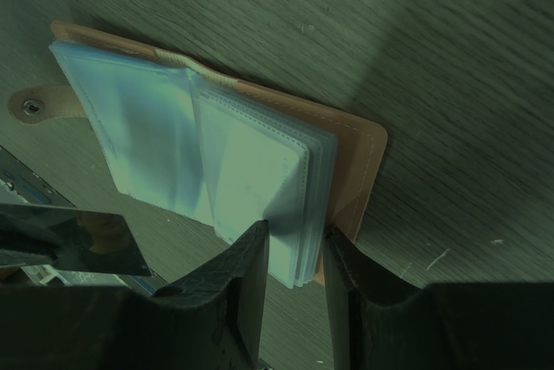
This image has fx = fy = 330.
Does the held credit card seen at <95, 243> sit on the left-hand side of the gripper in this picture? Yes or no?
Yes.
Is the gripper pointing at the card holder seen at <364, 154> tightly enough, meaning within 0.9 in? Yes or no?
No.
